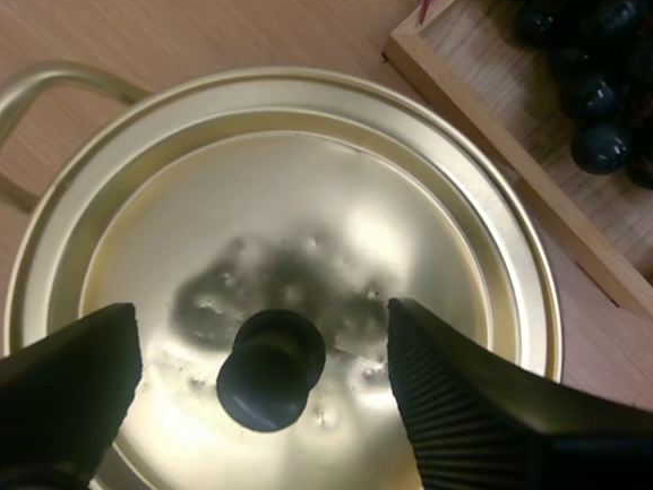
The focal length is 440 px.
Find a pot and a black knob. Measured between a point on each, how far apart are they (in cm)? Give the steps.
Pot: pixel (397, 235), depth ≈ 13.4 cm
Black knob: pixel (273, 368), depth ≈ 10.8 cm
Difference in the image plane ≈ 4.7 cm
Depth difference = 13.4 - 10.8 = 2.6 cm
Straight-line distance = √(difference in the image plane² + depth difference²) = √(4.7² + 2.6²) = 5.4 cm
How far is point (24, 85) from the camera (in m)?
0.117
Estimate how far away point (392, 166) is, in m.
0.135
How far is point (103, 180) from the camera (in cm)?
13.4
